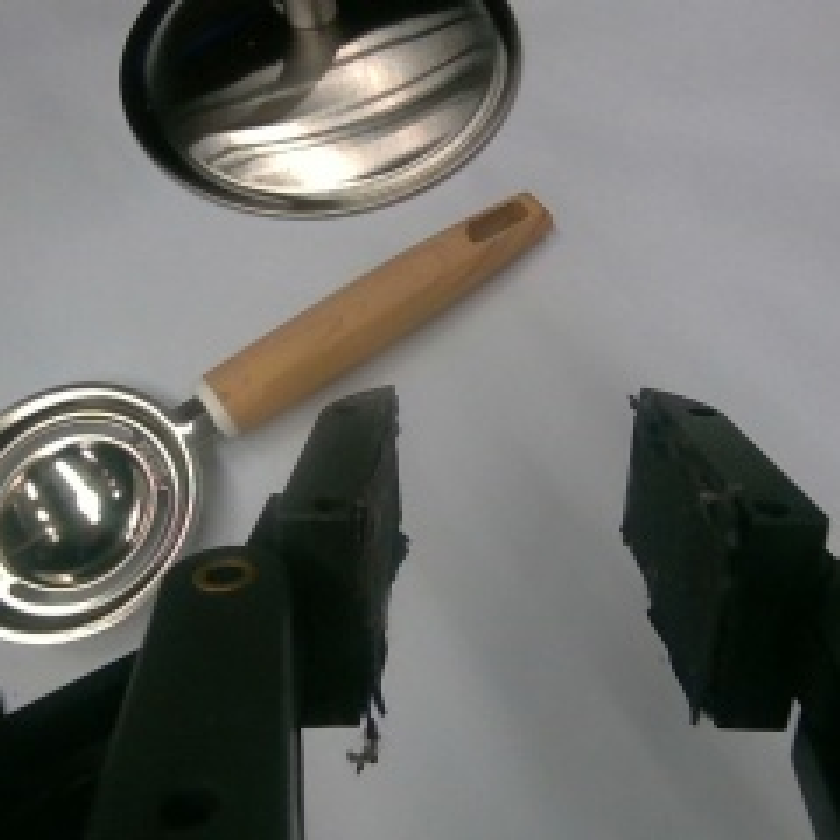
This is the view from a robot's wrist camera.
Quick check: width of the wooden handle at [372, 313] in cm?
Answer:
2.0
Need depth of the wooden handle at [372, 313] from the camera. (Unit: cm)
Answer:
22.3
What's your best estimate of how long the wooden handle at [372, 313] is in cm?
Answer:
11.9
